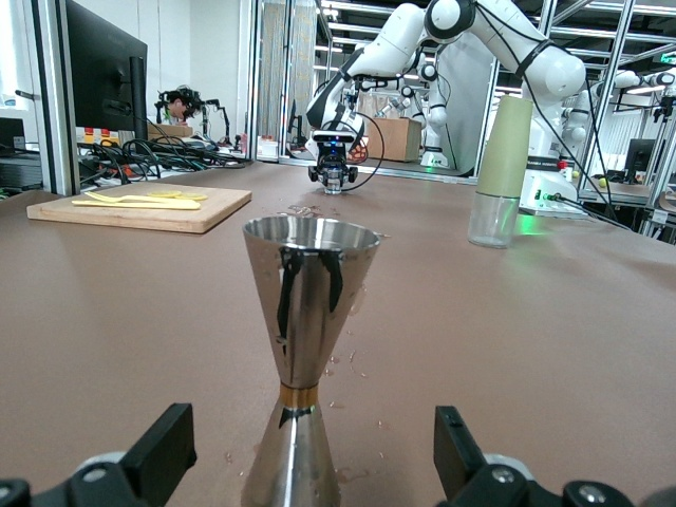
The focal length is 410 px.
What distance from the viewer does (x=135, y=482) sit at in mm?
111

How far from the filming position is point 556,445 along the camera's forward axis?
222 mm

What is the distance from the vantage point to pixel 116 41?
1281 millimetres

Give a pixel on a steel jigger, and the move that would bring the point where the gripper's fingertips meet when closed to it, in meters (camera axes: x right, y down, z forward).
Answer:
[304,348], offset (-0.003, -0.031, -0.022)

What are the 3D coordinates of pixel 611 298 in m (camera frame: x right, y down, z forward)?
(0.315, 0.047, 0.474)

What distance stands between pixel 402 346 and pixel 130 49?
151.6cm

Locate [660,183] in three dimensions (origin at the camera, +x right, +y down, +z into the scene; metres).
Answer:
(1.345, -0.316, 1.710)

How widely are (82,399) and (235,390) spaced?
8.0 cm

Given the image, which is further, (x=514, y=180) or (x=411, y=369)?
(x=514, y=180)

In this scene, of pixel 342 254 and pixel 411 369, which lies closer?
pixel 342 254

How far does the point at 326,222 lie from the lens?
161mm

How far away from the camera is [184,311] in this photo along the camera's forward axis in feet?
1.10

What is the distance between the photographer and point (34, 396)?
21.8 centimetres

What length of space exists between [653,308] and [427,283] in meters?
0.26

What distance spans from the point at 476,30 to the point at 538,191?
0.44 meters

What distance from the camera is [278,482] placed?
160mm

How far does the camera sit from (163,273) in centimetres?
41.2

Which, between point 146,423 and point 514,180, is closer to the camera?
point 146,423
